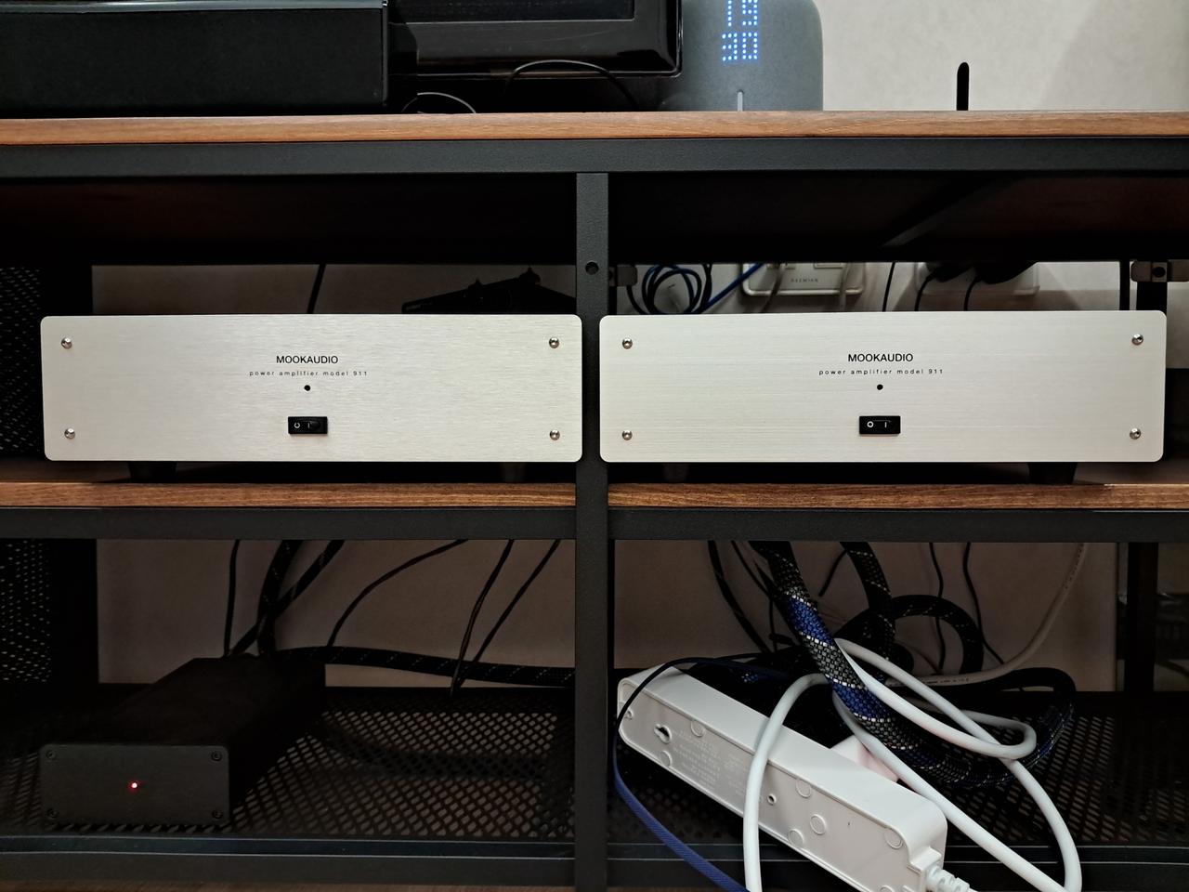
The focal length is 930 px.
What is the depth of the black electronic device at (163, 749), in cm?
89.1
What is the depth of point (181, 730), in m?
0.858
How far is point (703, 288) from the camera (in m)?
1.105
